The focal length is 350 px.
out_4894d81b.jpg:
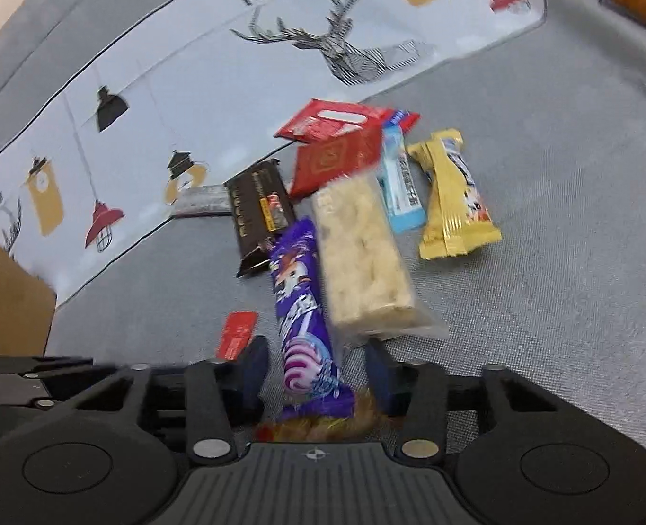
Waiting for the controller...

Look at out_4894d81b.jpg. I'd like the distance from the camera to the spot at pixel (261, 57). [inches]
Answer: 14.8 inches
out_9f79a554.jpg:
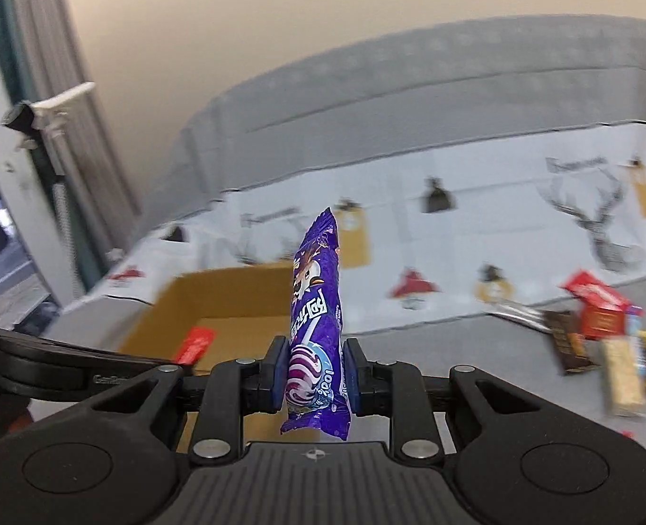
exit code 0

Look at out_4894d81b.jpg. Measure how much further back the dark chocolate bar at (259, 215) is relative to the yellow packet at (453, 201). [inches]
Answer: 3.4 inches
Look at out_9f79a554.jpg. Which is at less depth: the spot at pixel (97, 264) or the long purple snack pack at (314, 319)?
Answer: The long purple snack pack at (314, 319)
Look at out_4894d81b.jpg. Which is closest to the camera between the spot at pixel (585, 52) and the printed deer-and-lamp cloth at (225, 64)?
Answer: The spot at pixel (585, 52)
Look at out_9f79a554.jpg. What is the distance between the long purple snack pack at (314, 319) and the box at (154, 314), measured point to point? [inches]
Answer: 19.0 inches
